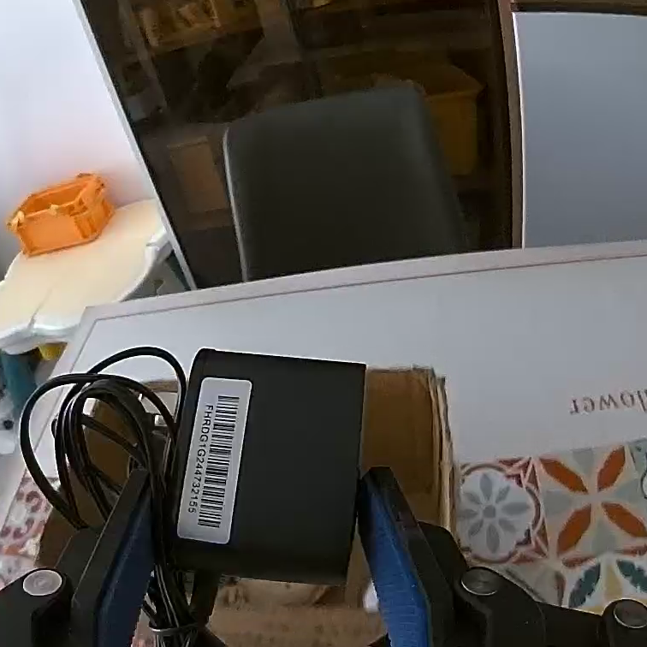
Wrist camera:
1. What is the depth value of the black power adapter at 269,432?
Looks like 11.4 cm.
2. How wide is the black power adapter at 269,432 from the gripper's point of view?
The black power adapter at 269,432: about 3.9 cm.
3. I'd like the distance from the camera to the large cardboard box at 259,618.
24.2 cm or so.
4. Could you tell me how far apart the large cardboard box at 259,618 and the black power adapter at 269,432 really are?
About 17.4 cm, straight-line.
